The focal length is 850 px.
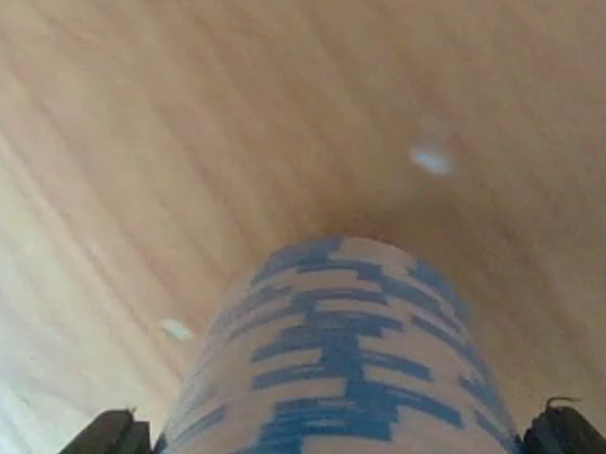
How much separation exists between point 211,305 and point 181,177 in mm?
21

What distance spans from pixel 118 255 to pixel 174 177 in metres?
0.015

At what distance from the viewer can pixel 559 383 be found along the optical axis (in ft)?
0.484

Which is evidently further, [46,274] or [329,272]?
[46,274]

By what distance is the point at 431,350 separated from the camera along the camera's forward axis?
92mm

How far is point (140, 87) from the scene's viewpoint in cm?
13.2

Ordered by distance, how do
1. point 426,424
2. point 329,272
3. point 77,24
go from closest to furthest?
point 426,424 < point 329,272 < point 77,24

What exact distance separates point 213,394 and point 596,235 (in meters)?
0.083

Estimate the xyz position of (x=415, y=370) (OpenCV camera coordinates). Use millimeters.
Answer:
(11, 14, 86)

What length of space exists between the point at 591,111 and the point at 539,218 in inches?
0.77

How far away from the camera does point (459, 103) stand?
0.137m

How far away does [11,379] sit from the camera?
139mm

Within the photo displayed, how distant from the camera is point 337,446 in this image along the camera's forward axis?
71mm

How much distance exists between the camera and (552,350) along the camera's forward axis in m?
0.146

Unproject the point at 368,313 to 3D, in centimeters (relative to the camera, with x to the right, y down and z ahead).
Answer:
(0.7, 0.9, 9.5)

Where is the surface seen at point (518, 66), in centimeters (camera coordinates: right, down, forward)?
(3.5, -2.6, 13.6)

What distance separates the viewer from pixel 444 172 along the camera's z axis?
139 millimetres

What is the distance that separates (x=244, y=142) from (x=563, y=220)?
5.5cm

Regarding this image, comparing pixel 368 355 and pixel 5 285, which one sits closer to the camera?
pixel 368 355

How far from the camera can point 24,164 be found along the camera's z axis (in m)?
0.132

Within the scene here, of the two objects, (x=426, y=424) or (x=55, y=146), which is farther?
(x=55, y=146)

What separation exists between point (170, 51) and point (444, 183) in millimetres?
49

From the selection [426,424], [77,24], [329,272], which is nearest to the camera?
[426,424]
